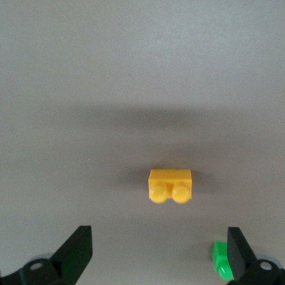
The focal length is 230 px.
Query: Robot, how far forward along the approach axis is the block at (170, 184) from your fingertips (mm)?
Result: 163 mm
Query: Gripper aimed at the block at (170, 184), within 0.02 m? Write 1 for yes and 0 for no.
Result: 1
